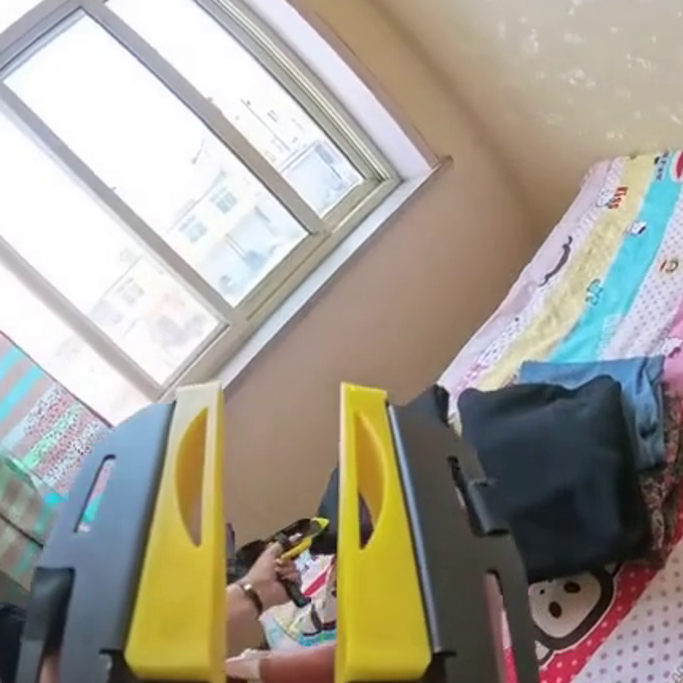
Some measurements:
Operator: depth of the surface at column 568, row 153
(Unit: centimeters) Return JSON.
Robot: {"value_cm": 128.4}
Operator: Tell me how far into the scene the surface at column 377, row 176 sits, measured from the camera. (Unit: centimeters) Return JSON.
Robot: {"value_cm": 154.6}
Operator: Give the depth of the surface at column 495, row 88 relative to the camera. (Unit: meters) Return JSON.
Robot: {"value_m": 1.293}
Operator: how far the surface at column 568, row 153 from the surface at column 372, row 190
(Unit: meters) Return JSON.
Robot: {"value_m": 0.657}
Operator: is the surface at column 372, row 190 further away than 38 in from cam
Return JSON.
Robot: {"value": true}
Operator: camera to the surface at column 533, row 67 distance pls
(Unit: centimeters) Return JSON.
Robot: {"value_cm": 114.6}
